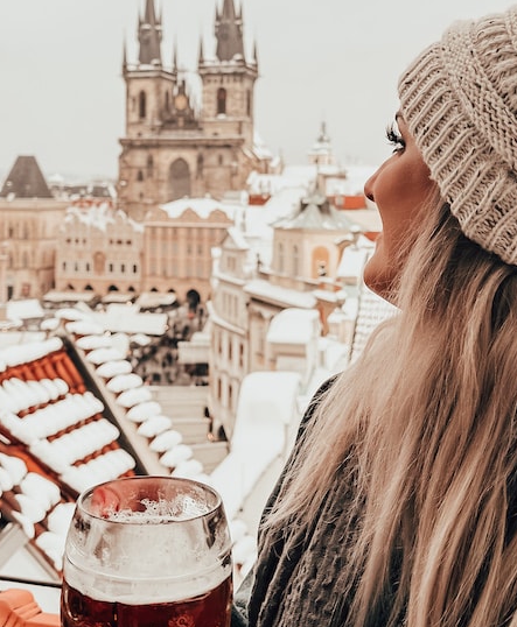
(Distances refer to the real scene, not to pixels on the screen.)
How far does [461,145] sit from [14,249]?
54.5m

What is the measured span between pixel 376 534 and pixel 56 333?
4.05m

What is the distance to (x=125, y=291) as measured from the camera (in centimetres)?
5194

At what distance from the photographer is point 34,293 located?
5348 centimetres

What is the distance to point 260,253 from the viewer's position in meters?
28.2

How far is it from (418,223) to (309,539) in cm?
38

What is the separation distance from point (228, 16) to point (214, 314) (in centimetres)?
4604

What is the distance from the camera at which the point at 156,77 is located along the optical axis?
68.1 m

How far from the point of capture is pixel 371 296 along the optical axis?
833 cm

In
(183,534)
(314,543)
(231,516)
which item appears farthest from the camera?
(231,516)

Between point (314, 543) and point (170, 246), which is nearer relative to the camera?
point (314, 543)

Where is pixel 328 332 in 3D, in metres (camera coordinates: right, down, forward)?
(1.18, 0.32, 15.37)

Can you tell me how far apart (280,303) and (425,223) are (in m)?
22.8

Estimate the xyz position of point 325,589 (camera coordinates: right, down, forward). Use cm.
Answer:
(7, 29, 98)

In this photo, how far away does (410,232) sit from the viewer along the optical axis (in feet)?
3.39

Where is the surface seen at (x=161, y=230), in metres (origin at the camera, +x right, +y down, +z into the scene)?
(-5.31, -4.59, 49.47)

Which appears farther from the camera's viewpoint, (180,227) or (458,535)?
(180,227)

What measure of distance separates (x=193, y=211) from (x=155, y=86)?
22.5 meters

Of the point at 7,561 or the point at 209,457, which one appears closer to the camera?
the point at 7,561

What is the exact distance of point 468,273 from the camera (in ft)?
3.18

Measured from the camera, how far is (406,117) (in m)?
1.02

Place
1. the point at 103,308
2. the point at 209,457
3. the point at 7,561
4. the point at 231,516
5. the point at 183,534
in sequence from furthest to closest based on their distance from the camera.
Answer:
1. the point at 103,308
2. the point at 209,457
3. the point at 231,516
4. the point at 7,561
5. the point at 183,534

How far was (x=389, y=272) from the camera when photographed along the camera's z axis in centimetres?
107
